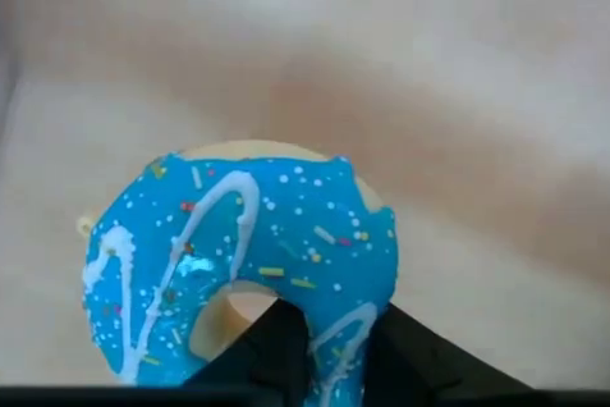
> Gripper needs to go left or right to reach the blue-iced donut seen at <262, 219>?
left
